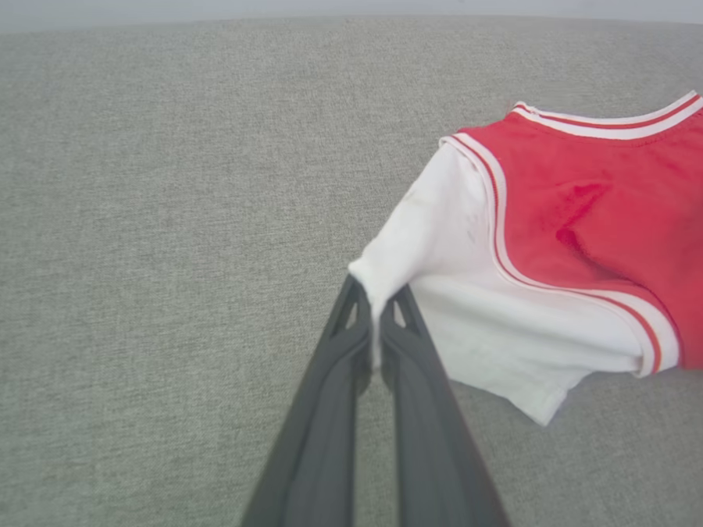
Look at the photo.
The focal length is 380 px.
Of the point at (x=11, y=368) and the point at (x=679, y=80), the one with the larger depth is the point at (x=679, y=80).
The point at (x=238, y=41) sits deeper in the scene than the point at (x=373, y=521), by 148 mm.
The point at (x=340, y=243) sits 202 mm from the camera.
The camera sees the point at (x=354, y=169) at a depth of 226 mm.
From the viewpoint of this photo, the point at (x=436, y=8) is 474 mm away.
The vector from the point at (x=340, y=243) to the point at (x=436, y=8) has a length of 437 mm.
